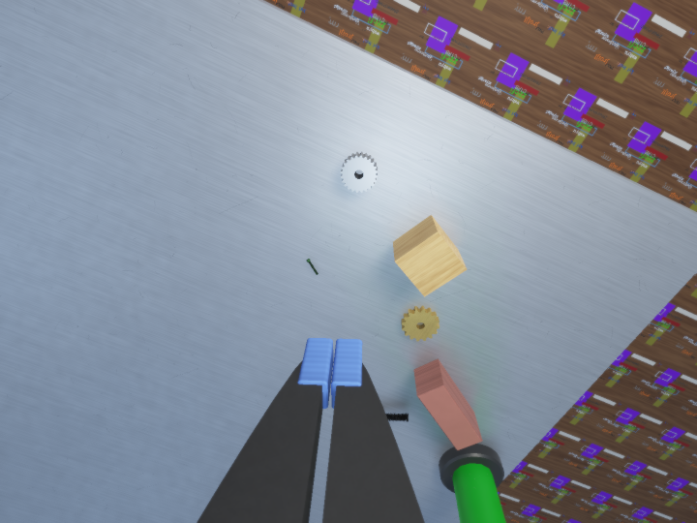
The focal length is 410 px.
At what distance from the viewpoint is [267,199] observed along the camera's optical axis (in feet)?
1.455

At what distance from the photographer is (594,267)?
1.488ft

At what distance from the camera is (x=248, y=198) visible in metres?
0.444

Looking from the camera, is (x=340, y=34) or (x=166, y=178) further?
(x=340, y=34)

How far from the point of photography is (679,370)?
4.030 feet

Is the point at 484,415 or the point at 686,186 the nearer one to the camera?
the point at 484,415

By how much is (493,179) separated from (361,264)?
0.169 meters

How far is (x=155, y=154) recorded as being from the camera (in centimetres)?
43.0

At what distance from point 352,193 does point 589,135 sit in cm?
80.6

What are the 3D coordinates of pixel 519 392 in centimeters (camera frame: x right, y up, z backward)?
(22.5, -17.3, -53.5)

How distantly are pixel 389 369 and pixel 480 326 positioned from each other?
0.129 metres

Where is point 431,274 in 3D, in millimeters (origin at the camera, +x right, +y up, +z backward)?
(84, -13, -412)

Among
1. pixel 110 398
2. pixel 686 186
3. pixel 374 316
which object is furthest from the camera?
pixel 686 186

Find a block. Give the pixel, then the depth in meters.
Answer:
(446, 405), 0.486 meters

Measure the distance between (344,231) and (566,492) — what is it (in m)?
1.574

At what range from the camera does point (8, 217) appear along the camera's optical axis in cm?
47.3

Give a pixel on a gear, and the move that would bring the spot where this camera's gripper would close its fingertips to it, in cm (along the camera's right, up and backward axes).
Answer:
(357, 178), offset (1.4, 11.6, -25.6)

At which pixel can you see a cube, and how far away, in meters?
(428, 256), 0.404 meters

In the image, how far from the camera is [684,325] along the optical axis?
1.163 metres

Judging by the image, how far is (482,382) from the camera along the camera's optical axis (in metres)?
0.532
